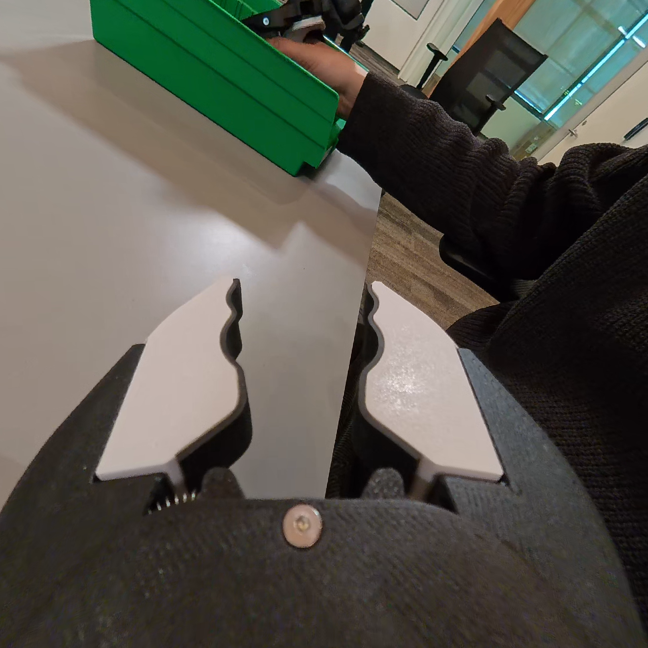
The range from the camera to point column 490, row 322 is 0.328 metres.
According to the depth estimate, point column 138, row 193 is 0.243 metres from the camera.
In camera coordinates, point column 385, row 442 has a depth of 0.071 metres.
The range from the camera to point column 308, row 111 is 0.317 metres.
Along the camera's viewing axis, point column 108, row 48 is 0.327 metres out.
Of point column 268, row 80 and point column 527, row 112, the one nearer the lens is point column 268, row 80.
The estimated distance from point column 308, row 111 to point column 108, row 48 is 0.240 metres.
